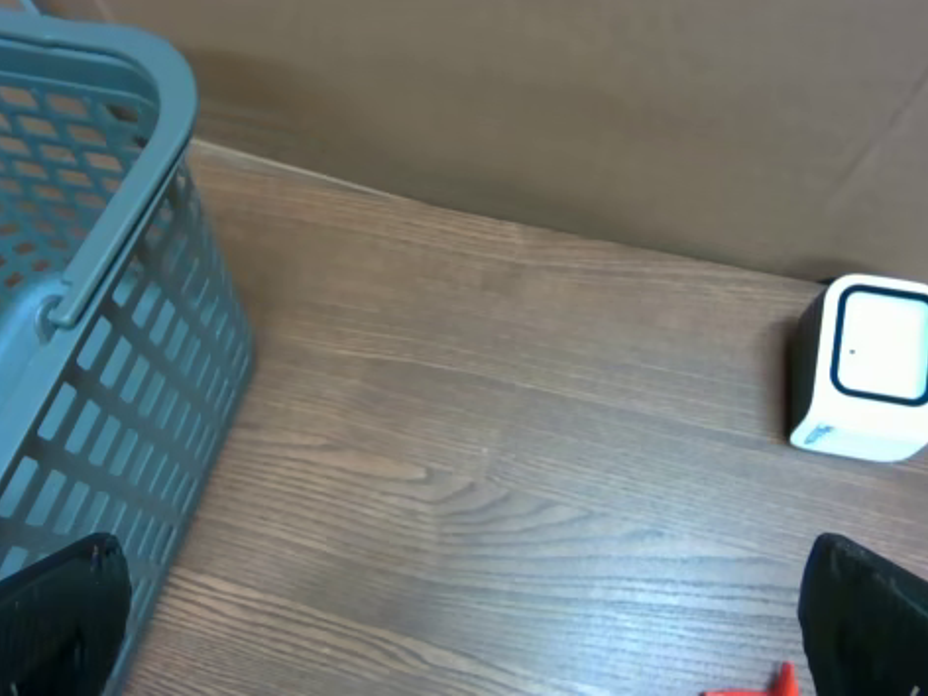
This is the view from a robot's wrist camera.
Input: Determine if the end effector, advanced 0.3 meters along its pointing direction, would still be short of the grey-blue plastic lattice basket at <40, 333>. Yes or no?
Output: no
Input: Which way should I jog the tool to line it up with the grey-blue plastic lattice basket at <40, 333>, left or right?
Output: left
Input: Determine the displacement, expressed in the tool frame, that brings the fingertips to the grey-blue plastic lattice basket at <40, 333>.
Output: left: 0.181 meters / down: 0.045 meters / forward: 0.179 meters
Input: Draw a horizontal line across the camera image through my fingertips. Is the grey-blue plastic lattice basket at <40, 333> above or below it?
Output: above
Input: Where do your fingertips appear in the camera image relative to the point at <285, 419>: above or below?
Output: below
